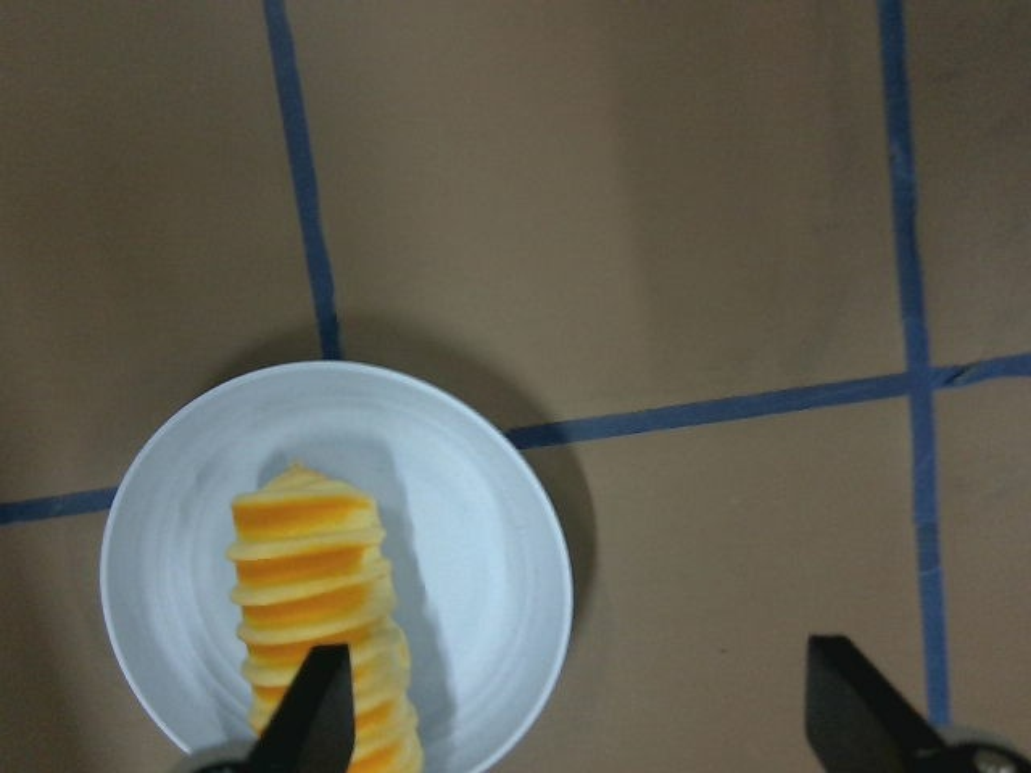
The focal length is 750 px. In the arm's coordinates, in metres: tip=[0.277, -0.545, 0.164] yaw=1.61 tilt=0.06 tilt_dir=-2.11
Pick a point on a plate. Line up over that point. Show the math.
Plate: pixel (474, 546)
Going straight down, the gripper lands at: (566, 486)
Offset right in the picture ≈ -0.041 m
Offset up in the picture ≈ -0.025 m
Picture right, in the arm's axes = (cos(yaw), sin(yaw)) = (cos(1.61), sin(1.61)) = (-0.039, 0.999)
Picture up, in the arm's axes = (-sin(yaw), cos(yaw)) = (-0.999, -0.039)
Move = offset right × picture right + offset up × picture up = -0.041 × (-0.039, 0.999) + (-0.025) × (-0.999, -0.039) = (0.027, -0.040) m
Goal = tip + move = (0.277, -0.545) + (0.027, -0.040) = (0.304, -0.585) m
Distance to move = √(0.027² + (-0.040)²) = 0.048 m
Already lined up (within 0.02 m)? 0.048 ≥ 0.02, so no
